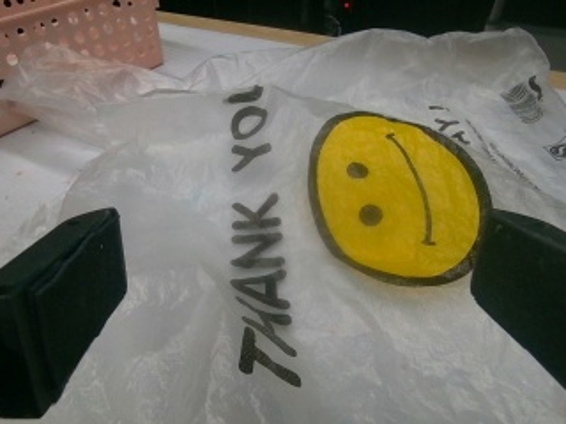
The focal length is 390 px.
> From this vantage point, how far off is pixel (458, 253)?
Around 18.5 centimetres.
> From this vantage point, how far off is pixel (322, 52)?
Around 30.3 centimetres.
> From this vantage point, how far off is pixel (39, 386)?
Around 6.0 centimetres.
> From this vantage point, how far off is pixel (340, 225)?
Around 20.3 centimetres.
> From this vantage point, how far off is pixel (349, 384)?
Around 15.0 centimetres.
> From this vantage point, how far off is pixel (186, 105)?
Around 27.7 centimetres.
